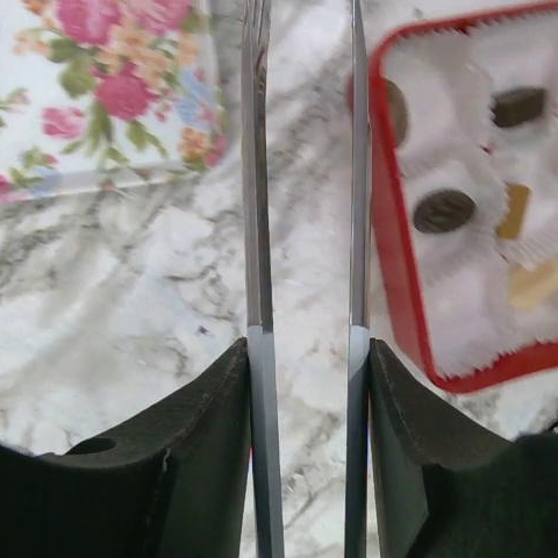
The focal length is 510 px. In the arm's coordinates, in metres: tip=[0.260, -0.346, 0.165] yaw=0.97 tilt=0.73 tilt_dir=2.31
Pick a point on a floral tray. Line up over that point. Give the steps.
Floral tray: at (14, 99)
Where the gripper would land: (271, 276)
Error right in the picture ≈ -0.124 m
Error up in the picture ≈ 0.093 m
Picture right, in the arm's axes = (cos(yaw), sin(yaw)) = (cos(0.97), sin(0.97)) = (0.565, 0.825)
Picture up, in the arm's axes = (-sin(yaw), cos(yaw)) = (-0.825, 0.565)
Move = error right * picture right + error up * picture up = -0.124 * (0.565, 0.825) + 0.093 * (-0.825, 0.565) = (-0.147, -0.050) m
New position = tip + move = (0.260, -0.346) + (-0.147, -0.050) = (0.113, -0.396) m
Length of the move = sqrt((-0.147)^2 + (-0.050)^2) = 0.155 m
Already lined up (within 0.02 m)? 0.155 >= 0.02, so no
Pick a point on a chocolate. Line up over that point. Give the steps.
Chocolate: at (445, 209)
Where the gripper would land: (271, 276)
Error right in the picture ≈ 0.099 m
Error up in the picture ≈ 0.038 m
Picture right, in the arm's axes = (cos(yaw), sin(yaw)) = (cos(0.97), sin(0.97)) = (0.565, 0.825)
Picture up, in the arm's axes = (-sin(yaw), cos(yaw)) = (-0.825, 0.565)
Move = error right * picture right + error up * picture up = 0.099 * (0.565, 0.825) + 0.038 * (-0.825, 0.565) = (0.025, 0.103) m
New position = tip + move = (0.260, -0.346) + (0.025, 0.103) = (0.285, -0.243) m
Length of the move = sqrt(0.025^2 + 0.103^2) = 0.106 m
Already lined up (within 0.02 m)? 0.106 >= 0.02, so no
